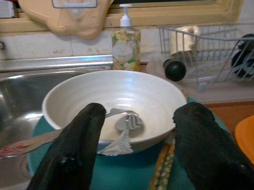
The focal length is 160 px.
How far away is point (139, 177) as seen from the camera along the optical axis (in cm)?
16.2

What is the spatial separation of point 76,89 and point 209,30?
525mm

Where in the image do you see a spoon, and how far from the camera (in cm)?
[126, 120], 21.5 cm

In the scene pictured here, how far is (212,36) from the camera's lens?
0.550 metres

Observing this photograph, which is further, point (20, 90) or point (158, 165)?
point (20, 90)

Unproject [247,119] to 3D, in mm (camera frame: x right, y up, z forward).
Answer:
(183, -39, 236)

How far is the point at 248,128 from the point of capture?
0.220 meters

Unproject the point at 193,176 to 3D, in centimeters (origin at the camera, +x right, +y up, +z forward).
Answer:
(3.1, -3.9, 7.3)

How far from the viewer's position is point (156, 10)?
1.769 ft

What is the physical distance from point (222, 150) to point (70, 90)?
0.649 ft

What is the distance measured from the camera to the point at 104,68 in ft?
1.643

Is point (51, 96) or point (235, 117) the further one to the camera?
point (235, 117)

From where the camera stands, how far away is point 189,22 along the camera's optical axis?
1.756 ft

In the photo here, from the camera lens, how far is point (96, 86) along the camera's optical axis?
0.244 metres

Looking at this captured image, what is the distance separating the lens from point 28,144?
0.365ft

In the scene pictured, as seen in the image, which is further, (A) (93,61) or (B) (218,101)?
(A) (93,61)

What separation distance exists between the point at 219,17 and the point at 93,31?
428 millimetres

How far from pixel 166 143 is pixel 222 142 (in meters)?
0.106
